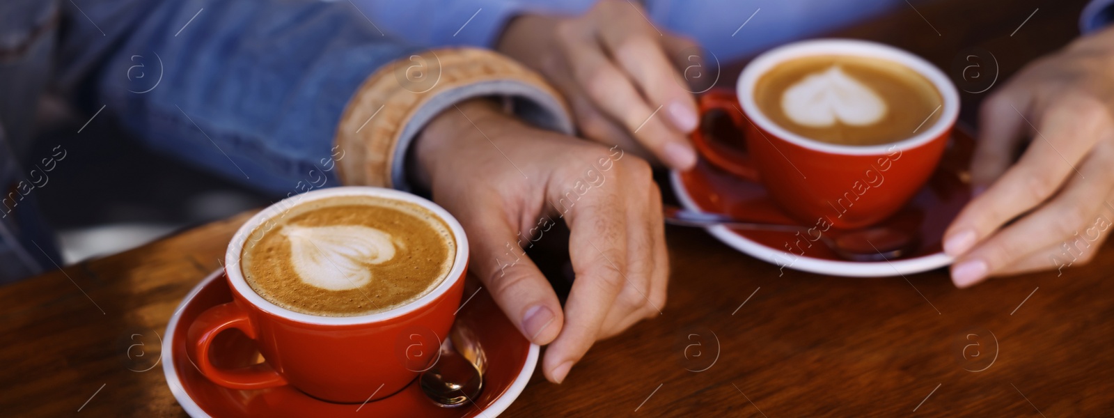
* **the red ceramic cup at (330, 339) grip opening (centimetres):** 8
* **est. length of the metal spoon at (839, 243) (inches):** 5
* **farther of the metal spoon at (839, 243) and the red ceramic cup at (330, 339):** metal spoon
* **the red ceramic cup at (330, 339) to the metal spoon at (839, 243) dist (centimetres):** 27
